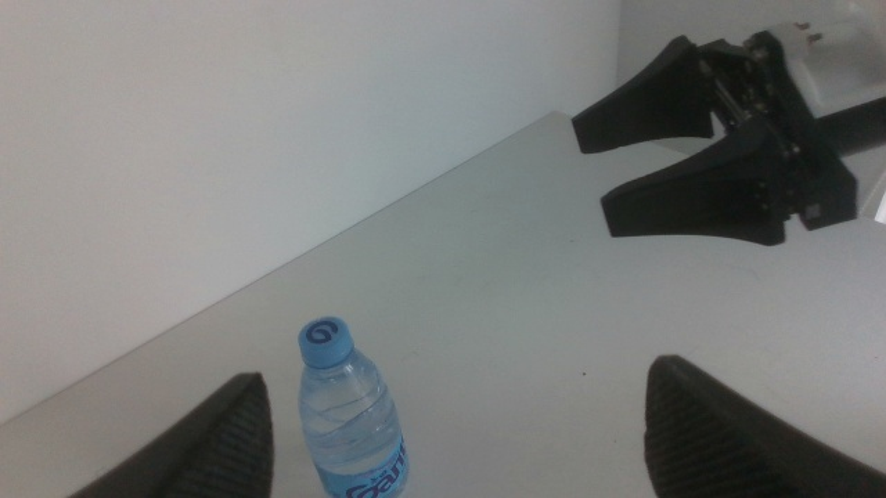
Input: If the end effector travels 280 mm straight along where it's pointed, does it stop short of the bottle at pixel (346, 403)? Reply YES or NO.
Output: NO.
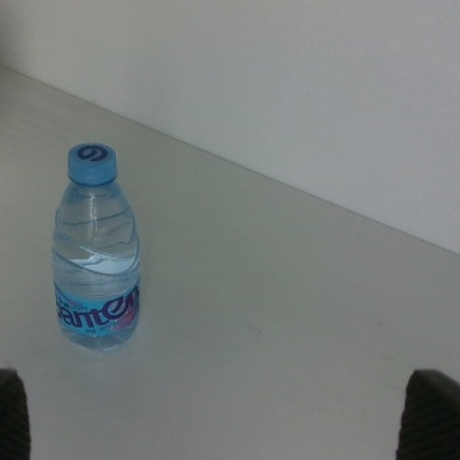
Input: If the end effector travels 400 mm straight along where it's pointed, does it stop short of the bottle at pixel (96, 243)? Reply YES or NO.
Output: NO.
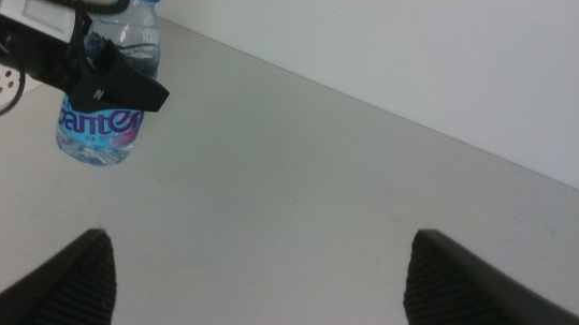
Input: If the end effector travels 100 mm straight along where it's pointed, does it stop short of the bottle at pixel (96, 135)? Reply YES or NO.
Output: YES.
